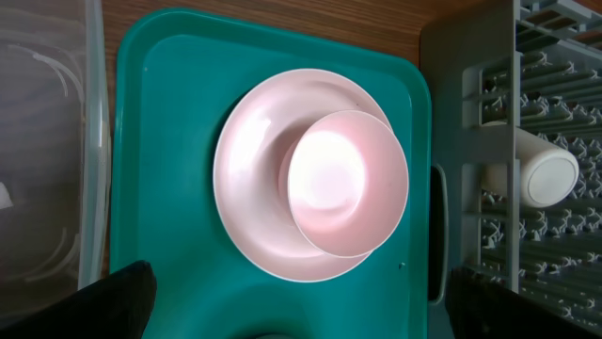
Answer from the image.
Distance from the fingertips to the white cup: 11 inches.
